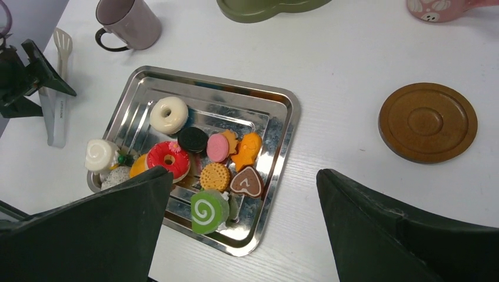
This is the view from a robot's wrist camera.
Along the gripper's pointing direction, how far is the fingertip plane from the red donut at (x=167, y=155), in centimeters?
Approx. 15.5 centimeters
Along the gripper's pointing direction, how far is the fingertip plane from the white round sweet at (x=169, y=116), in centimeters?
Approx. 22.3 centimeters
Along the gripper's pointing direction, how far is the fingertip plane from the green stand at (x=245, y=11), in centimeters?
Approx. 39.8 centimeters
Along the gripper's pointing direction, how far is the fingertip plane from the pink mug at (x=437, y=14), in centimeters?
Approx. 27.6 centimeters
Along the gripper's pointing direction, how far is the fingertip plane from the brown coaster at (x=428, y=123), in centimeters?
Approx. 14.6 centimeters
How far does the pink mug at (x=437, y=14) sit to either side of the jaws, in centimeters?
Right 26.5 centimeters
